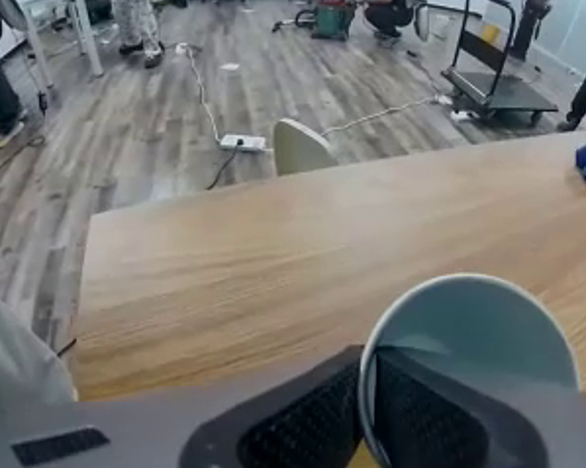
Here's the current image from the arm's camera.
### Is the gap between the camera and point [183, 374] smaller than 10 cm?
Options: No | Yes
No

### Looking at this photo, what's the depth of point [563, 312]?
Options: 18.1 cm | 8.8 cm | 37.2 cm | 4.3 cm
18.1 cm

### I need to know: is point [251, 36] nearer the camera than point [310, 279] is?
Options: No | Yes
No

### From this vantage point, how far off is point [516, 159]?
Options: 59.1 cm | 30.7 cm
30.7 cm

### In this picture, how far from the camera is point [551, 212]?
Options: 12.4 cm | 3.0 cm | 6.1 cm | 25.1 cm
25.1 cm

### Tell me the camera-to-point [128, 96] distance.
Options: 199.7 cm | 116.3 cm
199.7 cm

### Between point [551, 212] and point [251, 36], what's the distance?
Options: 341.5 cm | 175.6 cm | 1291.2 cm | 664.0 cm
341.5 cm

